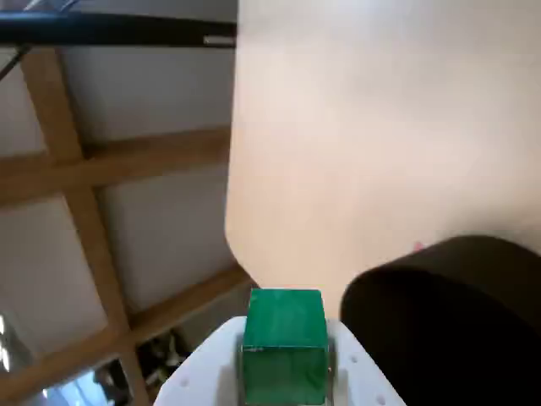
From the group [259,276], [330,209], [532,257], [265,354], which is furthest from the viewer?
[259,276]

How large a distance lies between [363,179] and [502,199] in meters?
0.094

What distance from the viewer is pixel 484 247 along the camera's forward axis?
0.179m

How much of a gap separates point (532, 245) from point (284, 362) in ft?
0.596

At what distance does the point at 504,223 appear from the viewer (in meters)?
0.180

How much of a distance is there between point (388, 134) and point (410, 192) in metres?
0.047

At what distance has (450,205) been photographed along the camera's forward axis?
20.2 cm

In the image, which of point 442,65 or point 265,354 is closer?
point 265,354

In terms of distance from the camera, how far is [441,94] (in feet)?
0.611

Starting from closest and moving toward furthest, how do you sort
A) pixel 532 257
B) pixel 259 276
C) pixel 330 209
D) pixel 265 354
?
pixel 265 354, pixel 532 257, pixel 330 209, pixel 259 276

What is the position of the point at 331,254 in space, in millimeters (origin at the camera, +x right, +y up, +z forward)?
(88, -33, 304)

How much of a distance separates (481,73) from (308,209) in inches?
6.89

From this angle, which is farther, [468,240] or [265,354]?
[468,240]

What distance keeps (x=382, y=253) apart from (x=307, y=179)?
0.101 meters

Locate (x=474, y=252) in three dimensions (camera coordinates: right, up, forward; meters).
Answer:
(0.134, -0.018, 0.173)

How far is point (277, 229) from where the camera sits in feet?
1.184

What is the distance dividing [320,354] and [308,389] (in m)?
0.012

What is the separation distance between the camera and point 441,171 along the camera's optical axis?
0.200 metres

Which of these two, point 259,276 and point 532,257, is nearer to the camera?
point 532,257

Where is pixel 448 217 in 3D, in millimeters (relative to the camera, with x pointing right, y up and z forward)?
(140, 3, 205)

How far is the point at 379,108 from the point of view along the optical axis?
219 millimetres

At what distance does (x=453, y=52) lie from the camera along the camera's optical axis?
0.572 feet

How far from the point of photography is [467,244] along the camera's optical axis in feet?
0.608
